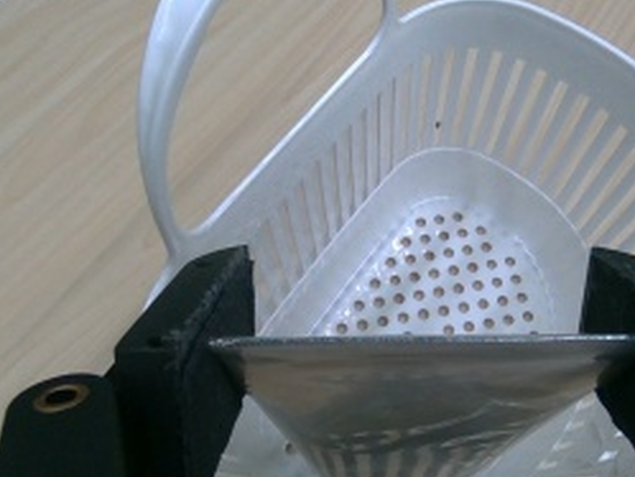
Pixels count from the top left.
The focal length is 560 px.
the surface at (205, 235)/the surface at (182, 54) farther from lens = the surface at (205, 235)
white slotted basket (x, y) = (541, 133)
